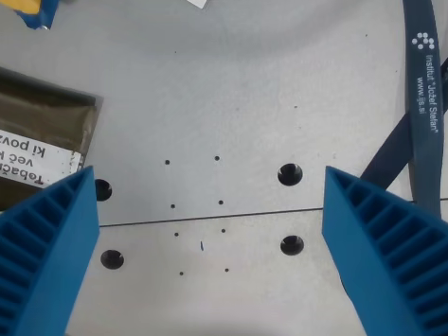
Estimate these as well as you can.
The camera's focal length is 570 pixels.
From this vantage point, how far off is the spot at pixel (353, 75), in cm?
38.9 cm
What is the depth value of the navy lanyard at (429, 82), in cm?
38.3 cm
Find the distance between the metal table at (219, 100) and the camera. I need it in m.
0.394 m
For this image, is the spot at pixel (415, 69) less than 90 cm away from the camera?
yes
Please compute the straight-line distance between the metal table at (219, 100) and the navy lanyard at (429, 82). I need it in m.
0.139 m
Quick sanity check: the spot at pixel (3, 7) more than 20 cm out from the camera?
yes
